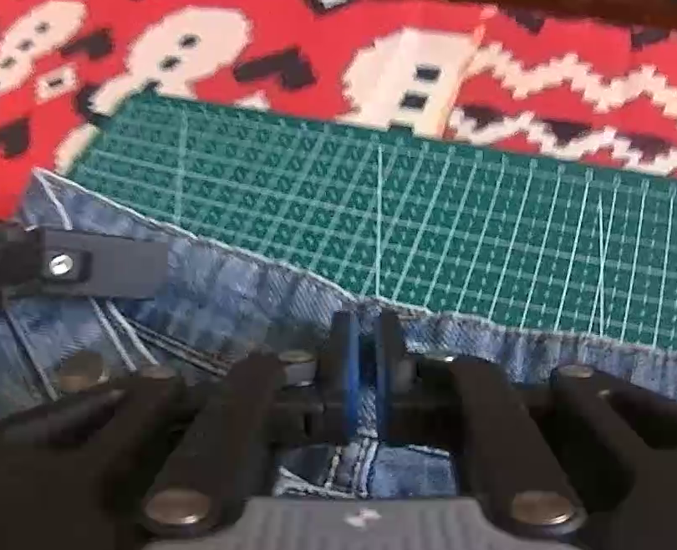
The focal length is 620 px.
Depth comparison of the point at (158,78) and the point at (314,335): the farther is the point at (158,78).
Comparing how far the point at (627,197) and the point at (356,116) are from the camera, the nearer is the point at (627,197).
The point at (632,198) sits 0.19 m from the camera.
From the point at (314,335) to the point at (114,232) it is 0.09 m.
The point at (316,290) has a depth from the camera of 0.19 m.
